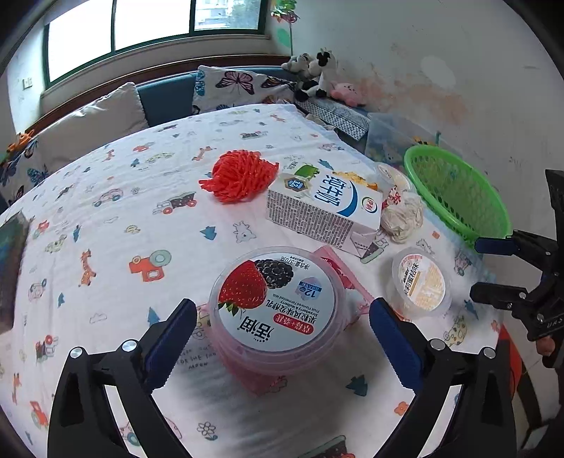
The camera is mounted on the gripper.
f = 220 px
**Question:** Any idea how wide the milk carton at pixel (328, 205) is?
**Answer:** 10.4 cm

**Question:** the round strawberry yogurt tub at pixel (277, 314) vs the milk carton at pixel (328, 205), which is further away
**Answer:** the milk carton

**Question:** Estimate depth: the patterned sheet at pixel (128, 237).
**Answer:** 19.2 cm

